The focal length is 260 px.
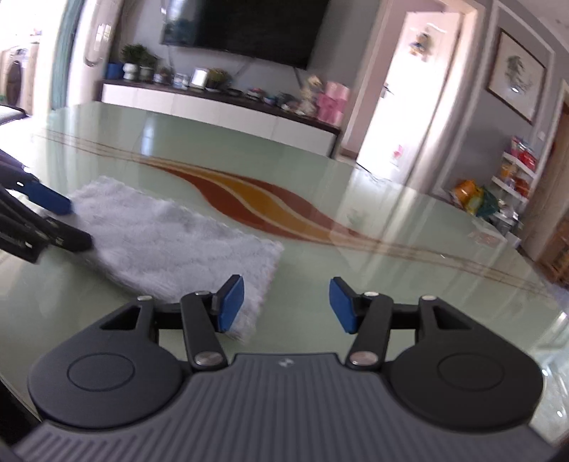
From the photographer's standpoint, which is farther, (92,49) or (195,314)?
(92,49)

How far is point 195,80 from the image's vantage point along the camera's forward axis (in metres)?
1.777

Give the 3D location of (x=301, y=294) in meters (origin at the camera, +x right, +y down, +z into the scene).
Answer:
(0.011, 0.059, 0.211)

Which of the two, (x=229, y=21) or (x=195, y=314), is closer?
(x=195, y=314)

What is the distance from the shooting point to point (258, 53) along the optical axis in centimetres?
159.7

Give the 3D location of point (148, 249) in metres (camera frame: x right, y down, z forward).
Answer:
(-0.110, 0.022, 0.187)

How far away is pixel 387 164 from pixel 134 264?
2.658m

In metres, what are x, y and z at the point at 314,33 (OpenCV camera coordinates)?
(0.183, -1.299, 1.475)

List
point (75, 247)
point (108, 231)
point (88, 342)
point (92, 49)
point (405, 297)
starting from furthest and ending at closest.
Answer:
1. point (92, 49)
2. point (405, 297)
3. point (108, 231)
4. point (75, 247)
5. point (88, 342)

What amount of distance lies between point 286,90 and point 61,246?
194.7cm

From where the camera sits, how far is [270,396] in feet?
0.154

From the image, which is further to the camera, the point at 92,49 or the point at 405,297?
the point at 92,49

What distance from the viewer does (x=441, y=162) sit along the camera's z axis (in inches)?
74.85

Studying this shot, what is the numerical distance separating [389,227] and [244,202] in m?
0.220

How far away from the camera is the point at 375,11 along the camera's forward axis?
4.551 feet

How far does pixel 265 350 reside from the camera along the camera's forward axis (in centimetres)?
15.5

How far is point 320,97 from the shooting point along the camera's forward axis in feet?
5.523

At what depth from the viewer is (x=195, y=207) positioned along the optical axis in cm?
27.7

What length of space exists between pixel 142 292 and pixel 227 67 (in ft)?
6.734

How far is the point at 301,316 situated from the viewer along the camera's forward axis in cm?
19.0

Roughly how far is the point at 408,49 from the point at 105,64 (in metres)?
2.869

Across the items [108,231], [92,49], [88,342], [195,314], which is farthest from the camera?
[92,49]

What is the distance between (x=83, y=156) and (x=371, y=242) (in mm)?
429
